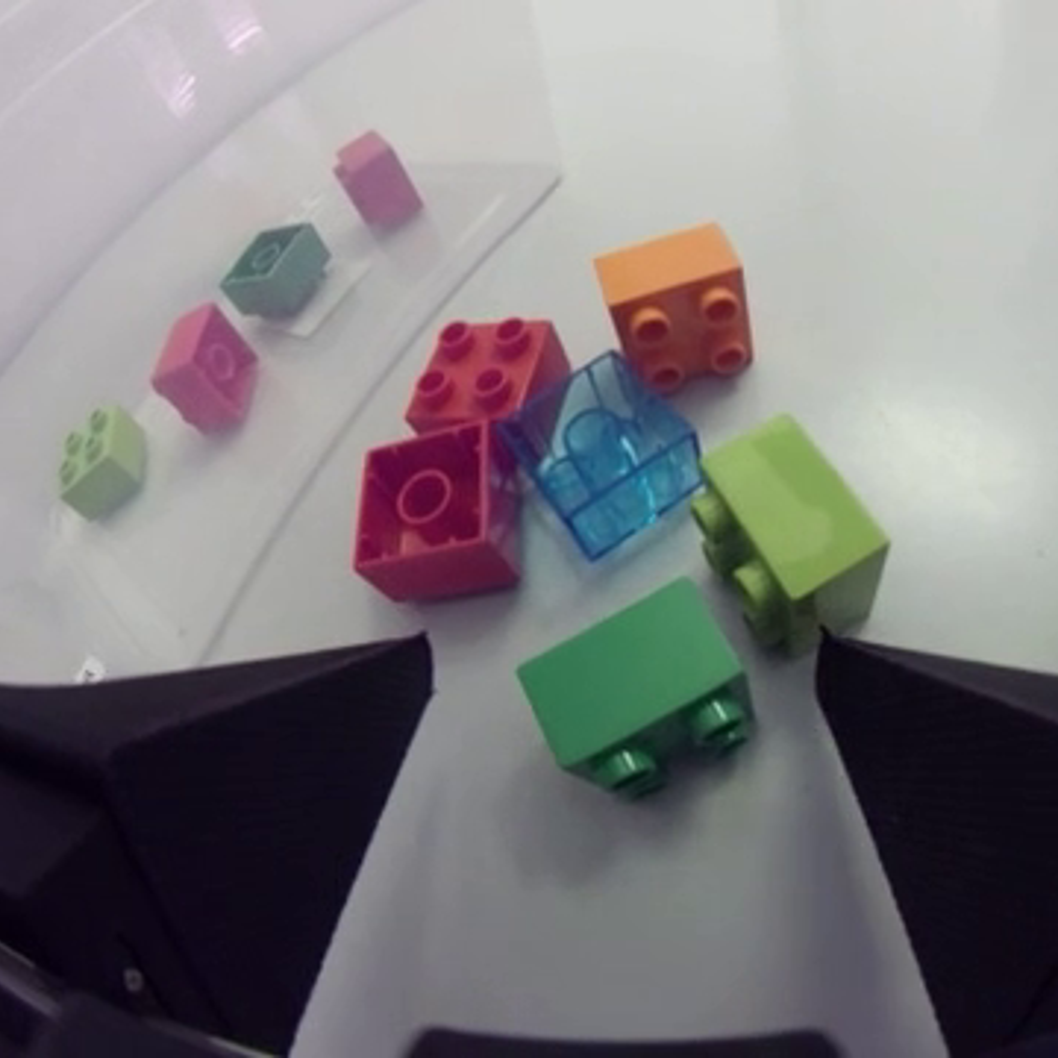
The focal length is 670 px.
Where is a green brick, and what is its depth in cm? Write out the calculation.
Position in the image: (639, 700)
Endpoints: (549, 749), (730, 650)
Size in the image = √((730 - 549)² + (749 - 650)²) = 206 px
Physical size ≈ 3.1 cm
Depth = focal length × physical size / size in the image = 670 × 3.1 / 206 = 10.1 cm
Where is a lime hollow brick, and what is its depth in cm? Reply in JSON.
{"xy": [104, 451], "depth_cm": 11.4}
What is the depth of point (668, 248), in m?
0.149
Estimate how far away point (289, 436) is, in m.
0.169
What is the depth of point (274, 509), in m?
0.174
